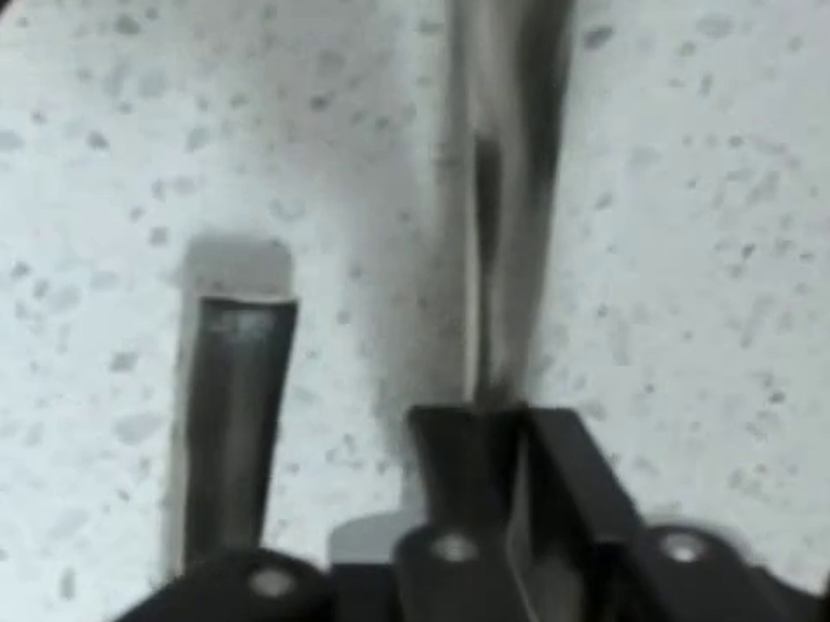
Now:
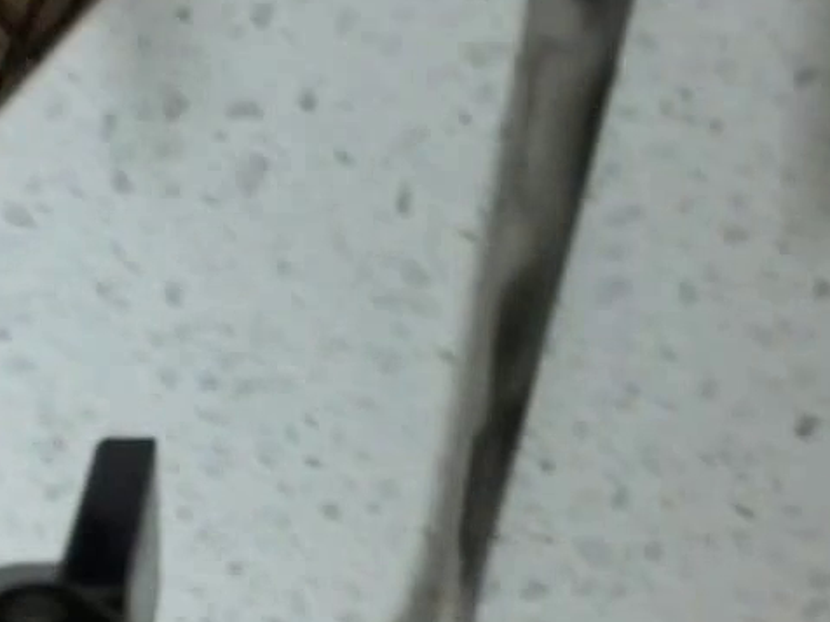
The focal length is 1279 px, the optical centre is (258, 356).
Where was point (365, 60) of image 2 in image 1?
out of view
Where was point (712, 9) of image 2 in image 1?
[359, 359]
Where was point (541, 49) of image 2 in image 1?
[189, 419]
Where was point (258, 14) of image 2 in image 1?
out of view
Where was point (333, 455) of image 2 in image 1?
out of view
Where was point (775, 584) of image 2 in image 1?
out of view
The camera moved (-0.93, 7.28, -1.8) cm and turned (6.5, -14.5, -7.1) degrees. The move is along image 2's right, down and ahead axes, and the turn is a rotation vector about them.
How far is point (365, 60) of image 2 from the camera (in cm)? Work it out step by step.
Match in image 1: out of view, so can't triangulate
Estimated depth ≈ 18.5 cm
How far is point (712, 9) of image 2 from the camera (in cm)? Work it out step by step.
Match in image 1: (359, 359)
Lens distortion: small
Corrected for the turn = (359, 359) rotated by (-6.5, 14.5, 7.1) degrees = (690, 544)
Parallax in y = 544 - 9 = 535 px
Pixels from centre = 544 - 356 = 188 px
Depth = (focal length * move down - pixels from centre * move ahead) / parallax = (1279 * 7.28 - 188 * (-1.8)) / 535 = (9311.12 - (-338.4)) / 535 = 9649.52 / 535 = 18.0 cm
